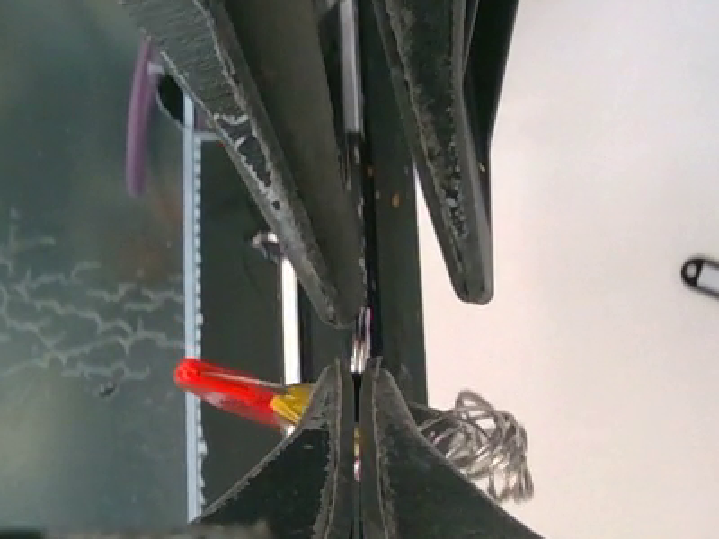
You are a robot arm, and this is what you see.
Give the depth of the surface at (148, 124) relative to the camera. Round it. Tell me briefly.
That's 57 centimeters.

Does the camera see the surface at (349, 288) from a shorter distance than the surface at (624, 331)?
Yes.

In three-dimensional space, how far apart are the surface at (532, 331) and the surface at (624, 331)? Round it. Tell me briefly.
About 6 centimeters, straight-line.

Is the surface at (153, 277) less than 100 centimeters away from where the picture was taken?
Yes.

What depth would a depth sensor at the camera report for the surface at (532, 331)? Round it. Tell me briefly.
50 centimeters or so.

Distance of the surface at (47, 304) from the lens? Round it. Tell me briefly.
Depth: 56 centimeters.

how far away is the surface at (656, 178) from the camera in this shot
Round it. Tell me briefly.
It's roughly 51 centimeters from the lens.

